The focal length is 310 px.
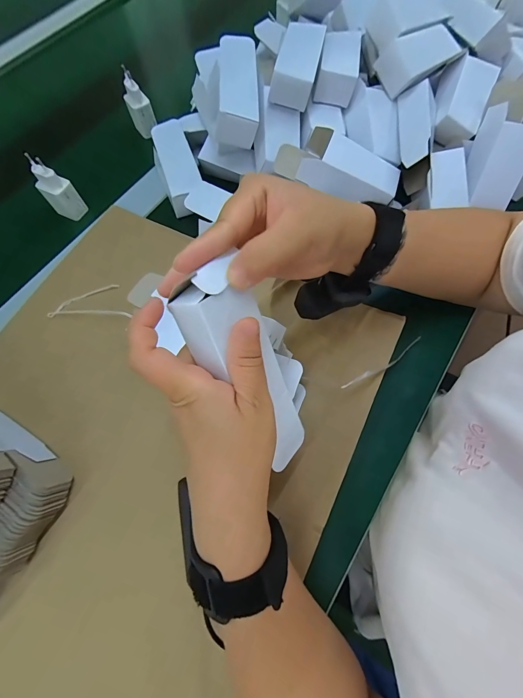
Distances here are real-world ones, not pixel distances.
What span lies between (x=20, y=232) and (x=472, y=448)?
2.238ft

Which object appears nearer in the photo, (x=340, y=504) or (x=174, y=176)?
(x=340, y=504)

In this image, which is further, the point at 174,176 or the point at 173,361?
the point at 174,176

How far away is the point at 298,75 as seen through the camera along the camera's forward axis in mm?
318

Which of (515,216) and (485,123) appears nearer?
(515,216)

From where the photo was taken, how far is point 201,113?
0.403m

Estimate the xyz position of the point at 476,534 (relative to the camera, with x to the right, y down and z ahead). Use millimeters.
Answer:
(108, 93, 156)

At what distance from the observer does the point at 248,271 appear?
6.69 inches

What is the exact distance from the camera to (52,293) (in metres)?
0.532

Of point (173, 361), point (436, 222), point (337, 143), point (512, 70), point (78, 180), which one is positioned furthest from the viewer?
point (78, 180)

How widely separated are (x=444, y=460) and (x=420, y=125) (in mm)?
347

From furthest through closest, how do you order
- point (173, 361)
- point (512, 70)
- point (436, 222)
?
point (512, 70)
point (436, 222)
point (173, 361)

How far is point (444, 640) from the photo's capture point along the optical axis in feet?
0.461

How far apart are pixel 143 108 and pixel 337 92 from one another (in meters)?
0.280

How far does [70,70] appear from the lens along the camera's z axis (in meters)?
0.592

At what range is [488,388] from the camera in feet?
0.657

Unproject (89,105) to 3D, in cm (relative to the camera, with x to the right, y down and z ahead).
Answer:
(-34.4, -48.7, 61.7)

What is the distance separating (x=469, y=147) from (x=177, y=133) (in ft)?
1.190

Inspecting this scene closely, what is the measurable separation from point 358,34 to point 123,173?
509 mm

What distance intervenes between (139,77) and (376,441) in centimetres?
268.3

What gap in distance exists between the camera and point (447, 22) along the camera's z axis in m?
0.361

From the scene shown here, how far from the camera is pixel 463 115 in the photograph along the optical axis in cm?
34.9

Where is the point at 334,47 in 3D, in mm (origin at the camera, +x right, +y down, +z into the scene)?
(89, -364, 373)
